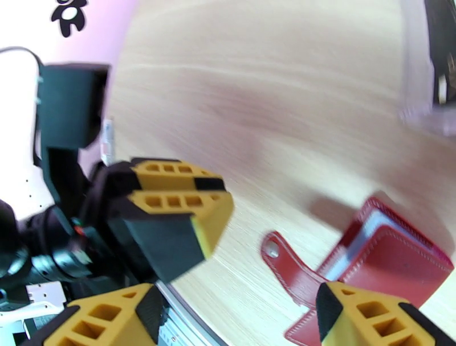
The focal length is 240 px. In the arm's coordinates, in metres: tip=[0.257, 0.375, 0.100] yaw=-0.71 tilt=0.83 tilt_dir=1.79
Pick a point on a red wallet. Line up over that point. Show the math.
Red wallet: at (393, 261)
Where the gripper would land: (324, 244)
Error right in the picture ≈ 0.053 m
Error up in the picture ≈ -0.003 m
Picture right, in the arm's axes = (cos(yaw), sin(yaw)) = (cos(-0.71), sin(-0.71)) = (0.758, -0.652)
Picture up, in the arm's axes = (-sin(yaw), cos(yaw)) = (0.652, 0.758)
Move = error right × picture right + error up × picture up = 0.053 × (0.758, -0.652) + (-0.003) × (0.652, 0.758) = (0.038, -0.037) m
Target = tip + move = (0.257, 0.375) + (0.038, -0.037) = (0.295, 0.338) m
Length of the move = √(0.038² + (-0.037)²) = 0.053 m
Already lined up (within 0.02 m)? 0.053 ≥ 0.02, so no
